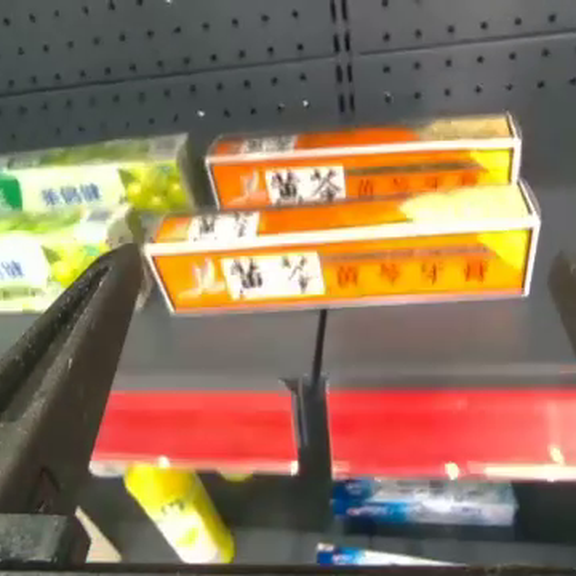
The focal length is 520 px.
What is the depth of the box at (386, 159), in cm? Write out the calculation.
True size ≈ 18.2 cm
Endpoints: (210, 174), (518, 149)
Size in the image = √((518 − 210)² + (174 − 149)²) = 309 px
Depth = focal length × true size / size in the image = 520 × 18.2 / 309 = 30.6 cm
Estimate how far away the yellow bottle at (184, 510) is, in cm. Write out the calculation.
True size ≈ 5.2 cm
Endpoints: (160, 530), (207, 493)
Size in the image = √((207 − 160)² + (530 − 493)²) = 60 px
Depth = focal length × true size / size in the image = 520 × 5.2 / 60 = 45.1 cm
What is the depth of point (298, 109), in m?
0.45
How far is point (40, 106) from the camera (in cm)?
47.6
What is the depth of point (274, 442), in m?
0.24
